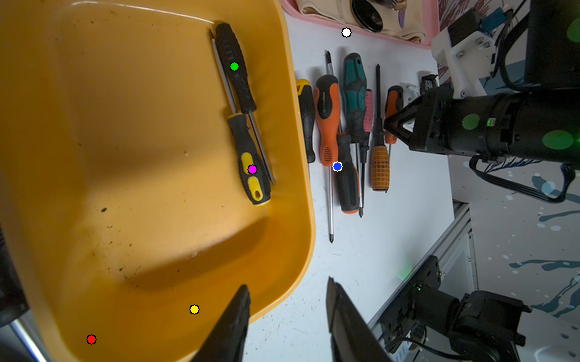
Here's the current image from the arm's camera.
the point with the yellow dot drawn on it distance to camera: 15.5 cm.
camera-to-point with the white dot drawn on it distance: 27.9 cm.
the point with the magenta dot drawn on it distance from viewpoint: 18.7 cm.
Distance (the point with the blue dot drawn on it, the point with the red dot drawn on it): 24.5 cm.
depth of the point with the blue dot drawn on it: 25.9 cm.
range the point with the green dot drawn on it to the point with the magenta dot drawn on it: 8.7 cm.
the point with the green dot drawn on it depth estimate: 18.0 cm.
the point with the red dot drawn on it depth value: 10.9 cm.
